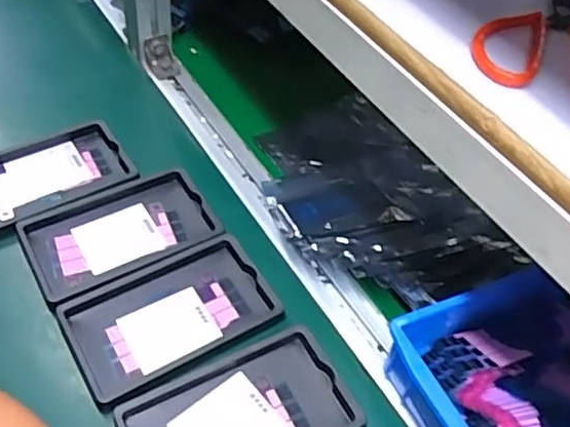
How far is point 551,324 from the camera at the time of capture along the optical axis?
1.658ft

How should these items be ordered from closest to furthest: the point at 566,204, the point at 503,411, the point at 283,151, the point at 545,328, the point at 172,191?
the point at 566,204
the point at 503,411
the point at 545,328
the point at 172,191
the point at 283,151

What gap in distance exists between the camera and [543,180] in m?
0.334

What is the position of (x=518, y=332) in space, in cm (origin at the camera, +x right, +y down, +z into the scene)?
(18.5, 9.4, 50.6)

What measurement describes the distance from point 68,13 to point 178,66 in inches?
6.11

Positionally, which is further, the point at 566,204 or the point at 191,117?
the point at 191,117

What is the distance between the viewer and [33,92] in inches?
25.65

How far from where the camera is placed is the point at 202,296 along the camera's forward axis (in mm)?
516

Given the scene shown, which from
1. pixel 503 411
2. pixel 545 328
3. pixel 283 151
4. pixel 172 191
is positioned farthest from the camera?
pixel 283 151

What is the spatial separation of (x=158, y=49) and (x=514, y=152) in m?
0.467

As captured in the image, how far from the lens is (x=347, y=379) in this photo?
48.3 centimetres

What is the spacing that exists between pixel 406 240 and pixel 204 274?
0.174 metres

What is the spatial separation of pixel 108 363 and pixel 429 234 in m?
0.286

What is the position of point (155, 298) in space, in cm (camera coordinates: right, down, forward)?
(-10.6, 7.0, 51.1)

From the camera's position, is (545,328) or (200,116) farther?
(200,116)

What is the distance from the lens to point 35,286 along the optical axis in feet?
1.664

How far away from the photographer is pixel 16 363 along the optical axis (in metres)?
0.469

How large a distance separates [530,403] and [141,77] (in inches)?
19.66

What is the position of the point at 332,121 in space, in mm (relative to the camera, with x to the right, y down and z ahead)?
(50, -99, 676)

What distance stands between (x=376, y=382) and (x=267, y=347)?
0.296ft

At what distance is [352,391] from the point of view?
1.554 feet

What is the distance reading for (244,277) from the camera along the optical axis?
0.526 metres

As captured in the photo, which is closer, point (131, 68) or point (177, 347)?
point (177, 347)
